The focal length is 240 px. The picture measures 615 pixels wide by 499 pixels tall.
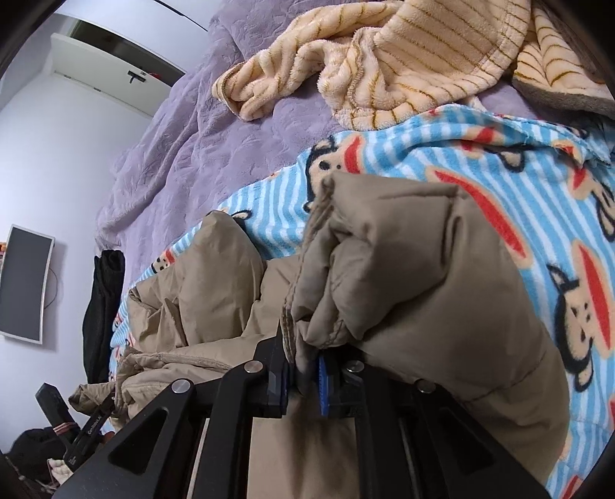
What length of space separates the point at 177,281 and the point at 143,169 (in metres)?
0.401

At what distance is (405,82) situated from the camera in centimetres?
15.9

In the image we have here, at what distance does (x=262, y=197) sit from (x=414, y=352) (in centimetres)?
21.8

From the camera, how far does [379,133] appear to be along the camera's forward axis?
16.5 cm

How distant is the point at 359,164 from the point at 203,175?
0.290m

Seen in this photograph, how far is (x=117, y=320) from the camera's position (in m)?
0.429

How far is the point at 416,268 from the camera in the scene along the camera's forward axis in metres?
0.061

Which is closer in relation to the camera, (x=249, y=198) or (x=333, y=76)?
(x=333, y=76)

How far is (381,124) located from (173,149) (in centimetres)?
45.3

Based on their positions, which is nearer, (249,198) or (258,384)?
(258,384)

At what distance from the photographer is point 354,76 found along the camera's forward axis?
0.167 m

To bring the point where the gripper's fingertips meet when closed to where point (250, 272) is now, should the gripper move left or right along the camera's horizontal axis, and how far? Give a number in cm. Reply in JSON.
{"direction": "left", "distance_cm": 4.2}

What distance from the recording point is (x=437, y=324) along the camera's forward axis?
6.4 cm

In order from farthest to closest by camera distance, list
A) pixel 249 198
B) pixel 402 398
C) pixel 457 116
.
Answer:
pixel 249 198 > pixel 457 116 > pixel 402 398

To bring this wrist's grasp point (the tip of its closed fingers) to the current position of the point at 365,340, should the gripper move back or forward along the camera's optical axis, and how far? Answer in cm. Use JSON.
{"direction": "back", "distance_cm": 5.0}

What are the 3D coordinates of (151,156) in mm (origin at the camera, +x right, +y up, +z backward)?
(-353, 247, -431)

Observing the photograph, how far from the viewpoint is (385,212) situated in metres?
0.061

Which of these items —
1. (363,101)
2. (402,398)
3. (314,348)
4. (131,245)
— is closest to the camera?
(402,398)

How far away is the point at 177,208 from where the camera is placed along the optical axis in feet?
1.153

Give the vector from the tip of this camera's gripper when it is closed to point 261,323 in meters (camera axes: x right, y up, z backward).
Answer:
(-0.031, -0.013, -0.044)

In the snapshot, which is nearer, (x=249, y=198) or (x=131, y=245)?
(x=249, y=198)

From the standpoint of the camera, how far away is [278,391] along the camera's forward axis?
0.069 meters

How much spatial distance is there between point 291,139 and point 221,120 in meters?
0.196

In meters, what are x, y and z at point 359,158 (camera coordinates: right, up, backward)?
(0.048, 0.083, -0.174)

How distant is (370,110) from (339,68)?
2.40 inches

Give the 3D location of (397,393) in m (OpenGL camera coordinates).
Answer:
(0.032, -0.044, -0.063)

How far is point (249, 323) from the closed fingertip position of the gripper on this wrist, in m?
0.068
